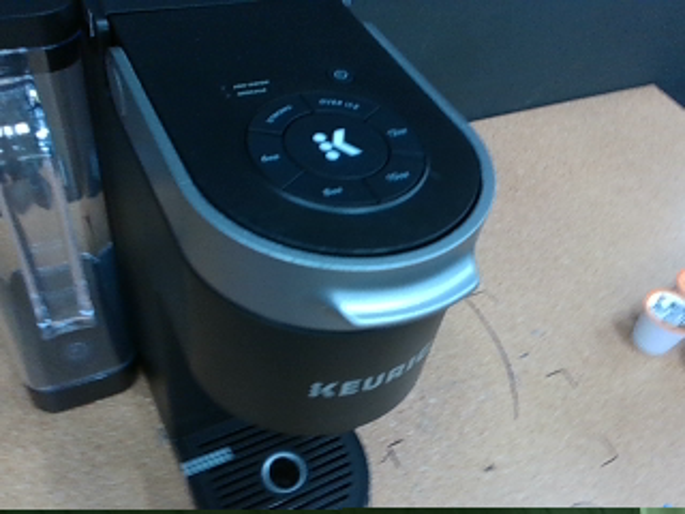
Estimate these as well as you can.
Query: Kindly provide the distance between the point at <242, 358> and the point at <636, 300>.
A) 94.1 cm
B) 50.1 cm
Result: B
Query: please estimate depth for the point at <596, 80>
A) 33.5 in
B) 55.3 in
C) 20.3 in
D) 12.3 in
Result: A
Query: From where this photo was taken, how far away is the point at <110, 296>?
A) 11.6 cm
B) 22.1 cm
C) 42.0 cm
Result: C
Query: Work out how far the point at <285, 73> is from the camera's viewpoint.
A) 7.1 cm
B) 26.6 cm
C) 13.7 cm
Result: B
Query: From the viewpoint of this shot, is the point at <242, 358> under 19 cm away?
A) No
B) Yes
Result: A
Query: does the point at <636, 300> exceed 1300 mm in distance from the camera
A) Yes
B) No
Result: B
